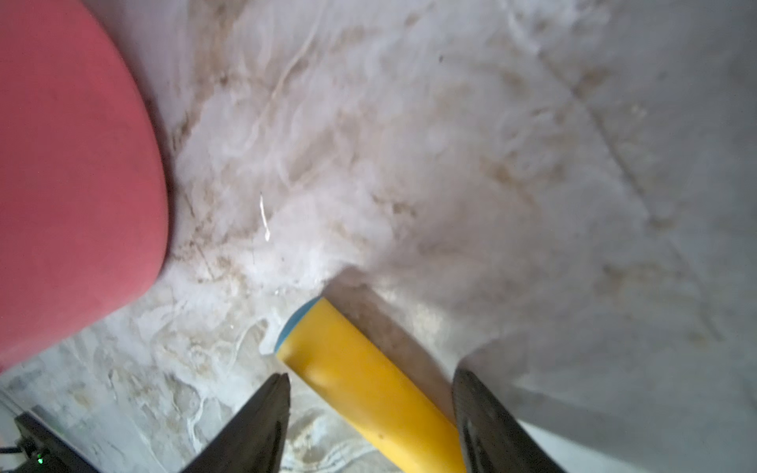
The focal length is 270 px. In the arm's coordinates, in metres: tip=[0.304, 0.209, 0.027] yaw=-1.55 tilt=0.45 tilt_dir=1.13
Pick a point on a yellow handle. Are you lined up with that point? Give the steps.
Yellow handle: pixel (324, 349)
Spot straight below the gripper: (374, 386)
Error right in the image ≈ -0.017 m
Error up in the image ≈ 0.014 m
Image right, in the arm's axes = (cos(yaw), sin(yaw)) = (cos(-1.55), sin(-1.55)) = (0.021, -1.000)
Image up, in the arm's axes = (-sin(yaw), cos(yaw)) = (1.000, 0.021)
Move = error right × image right + error up × image up = -0.017 × (0.021, -1.000) + 0.014 × (1.000, 0.021) = (0.014, 0.017) m
Goal = tip + move = (0.304, 0.209) + (0.014, 0.017) = (0.318, 0.226) m
Distance to move = √(0.014² + 0.017²) = 0.022 m
Lined up (within 0.02 m)? 0.022 ≥ 0.02, so no
